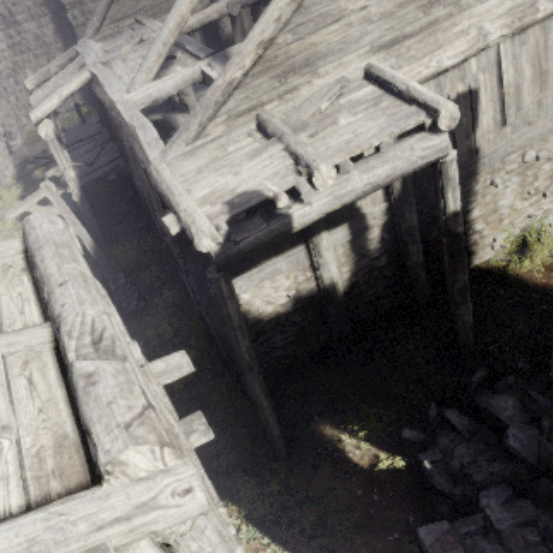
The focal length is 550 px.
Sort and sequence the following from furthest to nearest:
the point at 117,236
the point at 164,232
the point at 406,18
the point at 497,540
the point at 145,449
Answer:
the point at 117,236 > the point at 164,232 > the point at 406,18 > the point at 497,540 > the point at 145,449

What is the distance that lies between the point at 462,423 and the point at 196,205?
6574 mm

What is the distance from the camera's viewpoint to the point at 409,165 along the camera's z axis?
10.0 metres

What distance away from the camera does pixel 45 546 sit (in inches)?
110

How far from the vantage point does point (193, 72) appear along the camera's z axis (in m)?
14.5

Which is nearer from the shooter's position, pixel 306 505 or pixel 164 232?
pixel 306 505

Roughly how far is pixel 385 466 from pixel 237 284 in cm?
498

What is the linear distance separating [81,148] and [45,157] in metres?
1.43

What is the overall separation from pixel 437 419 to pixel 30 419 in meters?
9.34

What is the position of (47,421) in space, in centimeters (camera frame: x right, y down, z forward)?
(-172, 109, 385)

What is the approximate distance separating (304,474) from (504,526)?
412cm

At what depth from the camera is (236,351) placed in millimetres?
10282

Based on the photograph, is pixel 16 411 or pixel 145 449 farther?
pixel 16 411

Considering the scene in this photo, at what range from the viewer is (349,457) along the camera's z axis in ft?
37.9

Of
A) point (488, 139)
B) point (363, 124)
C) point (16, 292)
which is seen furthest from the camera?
point (488, 139)

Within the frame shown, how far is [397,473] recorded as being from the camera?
11.0 meters

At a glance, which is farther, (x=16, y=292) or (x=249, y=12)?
(x=249, y=12)

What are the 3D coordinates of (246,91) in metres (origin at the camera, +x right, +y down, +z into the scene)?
(-0.62, -3.26, 10.82)

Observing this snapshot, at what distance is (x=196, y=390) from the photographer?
14.4 metres

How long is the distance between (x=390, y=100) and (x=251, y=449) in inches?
305

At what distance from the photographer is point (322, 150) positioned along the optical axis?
10.0 metres

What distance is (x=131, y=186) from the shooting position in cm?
2281

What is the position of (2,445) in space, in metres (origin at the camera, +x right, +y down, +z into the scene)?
(-1.95, 1.20, 3.59)
